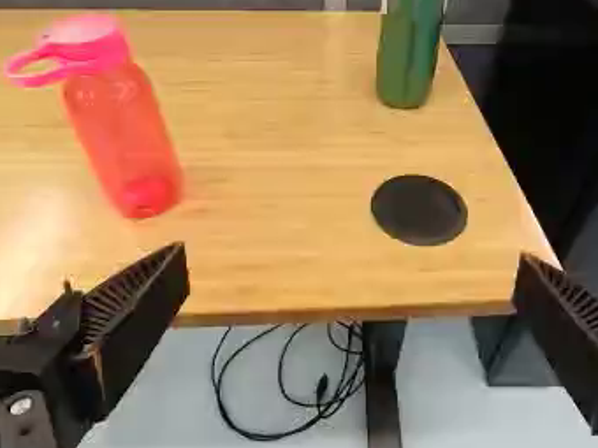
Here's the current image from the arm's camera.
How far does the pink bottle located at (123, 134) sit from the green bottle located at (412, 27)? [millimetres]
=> about 316 mm
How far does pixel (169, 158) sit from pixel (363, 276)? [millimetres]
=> about 202 mm
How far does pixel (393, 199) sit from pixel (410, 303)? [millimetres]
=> about 114 mm
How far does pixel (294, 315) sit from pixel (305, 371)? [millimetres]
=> about 723 mm
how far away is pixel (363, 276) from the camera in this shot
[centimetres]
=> about 34.8 cm
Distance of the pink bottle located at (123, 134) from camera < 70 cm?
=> yes
